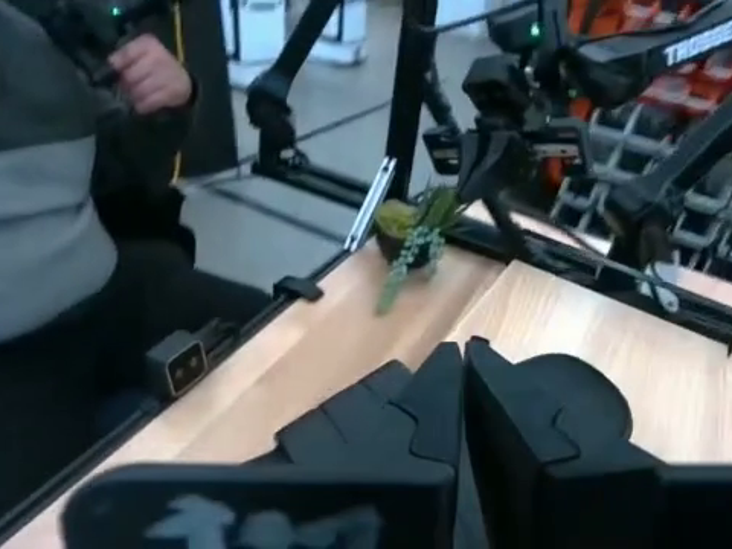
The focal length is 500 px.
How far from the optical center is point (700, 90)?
66.18 inches

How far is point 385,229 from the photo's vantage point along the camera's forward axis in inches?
25.58

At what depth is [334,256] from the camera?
696 millimetres

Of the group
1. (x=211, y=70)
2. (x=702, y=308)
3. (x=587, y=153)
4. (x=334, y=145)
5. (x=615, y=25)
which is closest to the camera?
(x=587, y=153)

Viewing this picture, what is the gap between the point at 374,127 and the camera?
340.3 cm

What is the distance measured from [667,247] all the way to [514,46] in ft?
1.104

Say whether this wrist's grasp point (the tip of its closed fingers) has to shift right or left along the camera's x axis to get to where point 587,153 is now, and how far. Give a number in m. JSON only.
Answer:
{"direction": "right", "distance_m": 0.187}

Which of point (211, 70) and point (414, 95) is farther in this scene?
point (211, 70)

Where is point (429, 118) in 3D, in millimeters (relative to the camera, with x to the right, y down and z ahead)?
(91, -221, 692)

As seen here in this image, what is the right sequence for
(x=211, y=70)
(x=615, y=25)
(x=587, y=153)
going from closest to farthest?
(x=587, y=153), (x=615, y=25), (x=211, y=70)

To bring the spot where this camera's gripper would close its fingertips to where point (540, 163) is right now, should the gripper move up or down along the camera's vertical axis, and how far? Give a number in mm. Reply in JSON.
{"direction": "up", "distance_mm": 129}

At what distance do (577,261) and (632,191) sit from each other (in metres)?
0.121

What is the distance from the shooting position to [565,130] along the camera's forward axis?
0.447 m

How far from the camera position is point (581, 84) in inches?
19.74

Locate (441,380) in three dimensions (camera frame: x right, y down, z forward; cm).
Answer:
(1.3, 1.8, 8.1)

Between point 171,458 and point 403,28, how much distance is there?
541 mm

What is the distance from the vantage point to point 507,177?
47.3cm

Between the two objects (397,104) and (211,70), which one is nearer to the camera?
(397,104)

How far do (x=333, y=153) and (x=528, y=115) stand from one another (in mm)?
2619

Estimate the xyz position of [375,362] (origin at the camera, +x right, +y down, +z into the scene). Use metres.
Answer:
(0.012, 0.095, 0.535)

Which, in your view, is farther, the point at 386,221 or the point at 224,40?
the point at 224,40

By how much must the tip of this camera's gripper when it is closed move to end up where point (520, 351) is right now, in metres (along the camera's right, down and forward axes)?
(0.093, 0.038, 0.245)

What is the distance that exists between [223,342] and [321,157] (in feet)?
8.262

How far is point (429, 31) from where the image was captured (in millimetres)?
608

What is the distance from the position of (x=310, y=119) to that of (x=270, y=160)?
255.3cm

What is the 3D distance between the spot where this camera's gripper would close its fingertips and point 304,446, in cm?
14.2

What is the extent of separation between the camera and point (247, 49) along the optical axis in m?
3.474
